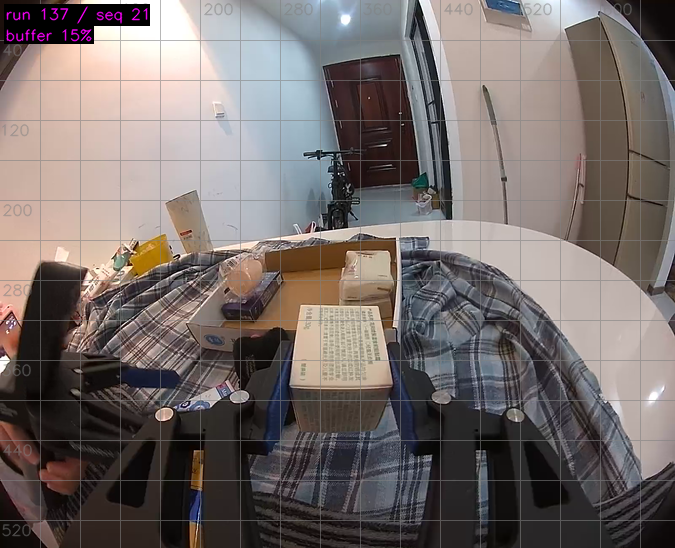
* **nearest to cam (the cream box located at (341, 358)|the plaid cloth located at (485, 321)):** The cream box.
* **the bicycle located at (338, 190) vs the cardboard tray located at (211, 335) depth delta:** 2210 millimeters.
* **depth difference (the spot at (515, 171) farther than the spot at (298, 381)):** 1051 millimeters.
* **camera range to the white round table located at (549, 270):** 296 millimeters.
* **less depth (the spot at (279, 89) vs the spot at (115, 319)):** The spot at (115, 319).
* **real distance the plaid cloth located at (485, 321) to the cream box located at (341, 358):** 204 millimeters.
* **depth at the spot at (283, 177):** 1946 millimeters.
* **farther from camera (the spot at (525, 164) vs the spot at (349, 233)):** The spot at (525, 164).
